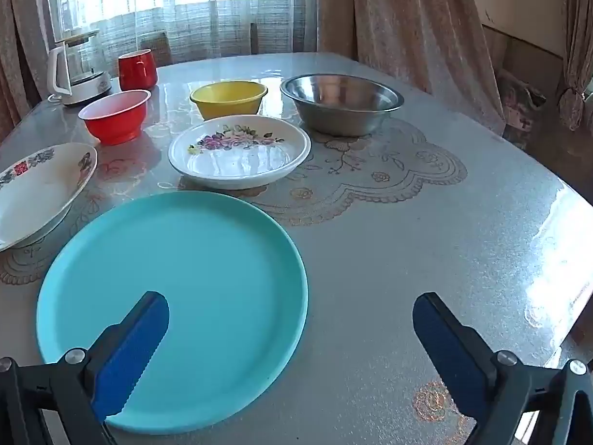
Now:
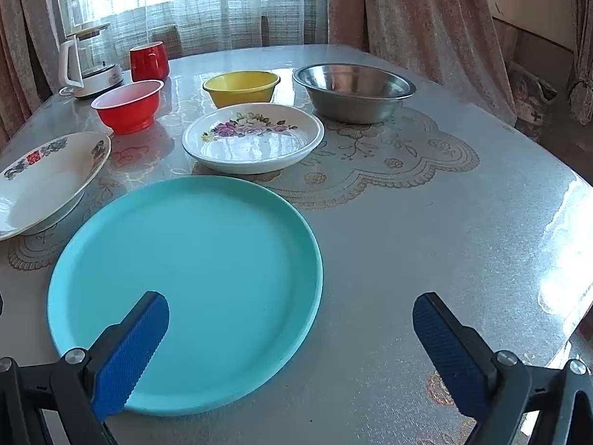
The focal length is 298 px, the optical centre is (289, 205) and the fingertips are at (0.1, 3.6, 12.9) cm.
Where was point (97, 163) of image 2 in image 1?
[84, 176]
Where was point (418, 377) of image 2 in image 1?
[403, 394]
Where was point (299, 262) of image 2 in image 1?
[284, 279]
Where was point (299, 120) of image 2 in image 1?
[286, 133]
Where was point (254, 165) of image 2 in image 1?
[239, 180]
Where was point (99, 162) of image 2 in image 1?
[86, 175]
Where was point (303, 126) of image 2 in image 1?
[289, 139]
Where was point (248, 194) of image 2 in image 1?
[234, 210]
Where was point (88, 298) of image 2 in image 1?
[76, 314]
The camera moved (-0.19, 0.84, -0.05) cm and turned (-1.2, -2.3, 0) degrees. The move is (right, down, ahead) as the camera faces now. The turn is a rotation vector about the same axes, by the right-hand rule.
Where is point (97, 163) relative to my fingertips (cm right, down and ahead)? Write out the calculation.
Match in image 1: (84, 176)
Lens distortion: too large to triangulate
Depth by eye ≈ 25.8 cm
Right of the camera ≈ -19.8 cm
Down from the camera ≈ -4.3 cm
Offset = (right, down, depth) − fingertips = (-19.8, -4.3, 25.8) − (0.1, 3.6, 12.9) = (-19.9, -7.9, 12.9) cm
Would the fingertips close on that exact spot? no
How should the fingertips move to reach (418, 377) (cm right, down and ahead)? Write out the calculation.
Match in image 1: (403, 394)
Lens distortion: too large to triangulate
Depth by eye ≈ 14.0 cm
Right of the camera ≈ 7.5 cm
Down from the camera ≈ 10.0 cm
Offset = (right, down, depth) − fingertips = (7.5, 10.0, 14.0) − (0.1, 3.6, 12.9) = (7.4, 6.4, 1.1) cm
Would the fingertips close on that exact spot? no
